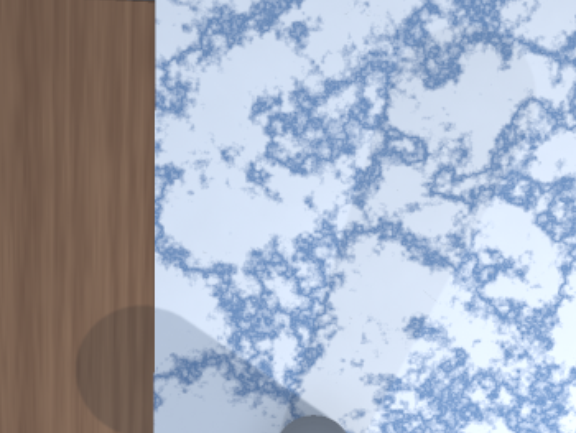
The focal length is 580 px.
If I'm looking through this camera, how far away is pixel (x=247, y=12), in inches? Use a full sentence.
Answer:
The z-distance from the camera to pixel (x=247, y=12) is 16.6 inches.
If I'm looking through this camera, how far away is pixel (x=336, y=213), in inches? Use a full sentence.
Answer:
The z-distance from the camera to pixel (x=336, y=213) is 17.3 inches.
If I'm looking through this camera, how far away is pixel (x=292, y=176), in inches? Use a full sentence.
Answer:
The z-distance from the camera to pixel (x=292, y=176) is 17.1 inches.
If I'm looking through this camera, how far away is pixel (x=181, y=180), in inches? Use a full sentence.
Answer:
The z-distance from the camera to pixel (x=181, y=180) is 17.0 inches.
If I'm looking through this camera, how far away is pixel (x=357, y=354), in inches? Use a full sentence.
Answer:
The z-distance from the camera to pixel (x=357, y=354) is 17.8 inches.
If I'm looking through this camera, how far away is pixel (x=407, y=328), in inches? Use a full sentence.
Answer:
The z-distance from the camera to pixel (x=407, y=328) is 17.7 inches.
